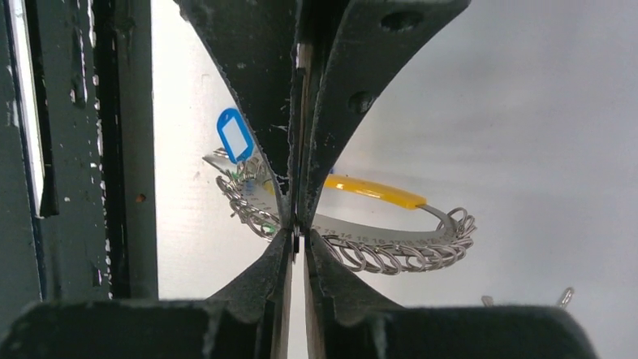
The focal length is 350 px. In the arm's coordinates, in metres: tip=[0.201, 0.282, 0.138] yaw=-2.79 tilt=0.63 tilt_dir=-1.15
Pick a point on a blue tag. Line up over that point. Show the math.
Blue tag: pixel (236, 138)
Spot straight below the gripper: (305, 173)
Error right in the image ≈ -0.053 m
Error up in the image ≈ 0.028 m
Image right, in the arm's axes = (cos(yaw), sin(yaw)) = (cos(-2.79), sin(-2.79)) = (-0.939, -0.344)
Image up, in the arm's axes = (-sin(yaw), cos(yaw)) = (0.344, -0.939)
Move = error right × image right + error up × image up = -0.053 × (-0.939, -0.344) + 0.028 × (0.344, -0.939) = (0.059, -0.008) m
New position = tip + move = (0.201, 0.282) + (0.059, -0.008) = (0.260, 0.274) m
Length of the move = √(0.059² + (-0.008)²) = 0.060 m
Already lined up (within 0.02 m)? 0.060 ≥ 0.02, so no
